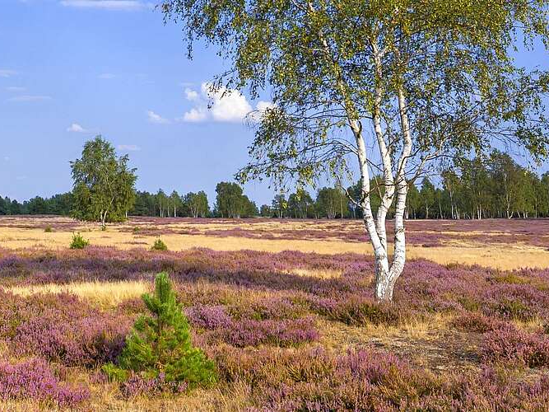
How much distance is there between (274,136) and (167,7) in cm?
421

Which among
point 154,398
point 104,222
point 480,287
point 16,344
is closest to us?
point 154,398

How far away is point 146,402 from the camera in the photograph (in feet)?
18.5

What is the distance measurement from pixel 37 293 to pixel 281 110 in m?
6.42

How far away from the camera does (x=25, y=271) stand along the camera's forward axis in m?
16.2

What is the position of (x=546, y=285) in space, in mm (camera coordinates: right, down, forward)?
(6654, 2009, 16139)

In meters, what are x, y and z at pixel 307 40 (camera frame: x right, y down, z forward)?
(0.62, -3.49, 12.49)

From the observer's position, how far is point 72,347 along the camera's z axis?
715 cm

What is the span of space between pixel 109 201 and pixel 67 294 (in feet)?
169

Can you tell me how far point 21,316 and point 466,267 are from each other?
1753cm

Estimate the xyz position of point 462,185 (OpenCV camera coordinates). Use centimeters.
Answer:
(395, -44, 1353)

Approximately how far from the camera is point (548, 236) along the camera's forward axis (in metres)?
54.3

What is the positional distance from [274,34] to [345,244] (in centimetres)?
2984

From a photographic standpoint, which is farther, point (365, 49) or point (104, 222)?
point (104, 222)

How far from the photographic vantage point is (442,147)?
13.0 meters

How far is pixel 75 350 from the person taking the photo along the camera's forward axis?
23.3 feet

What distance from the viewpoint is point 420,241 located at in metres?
45.4

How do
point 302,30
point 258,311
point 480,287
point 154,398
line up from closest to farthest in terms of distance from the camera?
point 154,398
point 258,311
point 302,30
point 480,287

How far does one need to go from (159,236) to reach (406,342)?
3791 centimetres

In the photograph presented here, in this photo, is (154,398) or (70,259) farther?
(70,259)

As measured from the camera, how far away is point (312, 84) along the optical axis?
12.3m

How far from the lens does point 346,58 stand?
1234 centimetres

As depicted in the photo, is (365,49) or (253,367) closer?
(253,367)
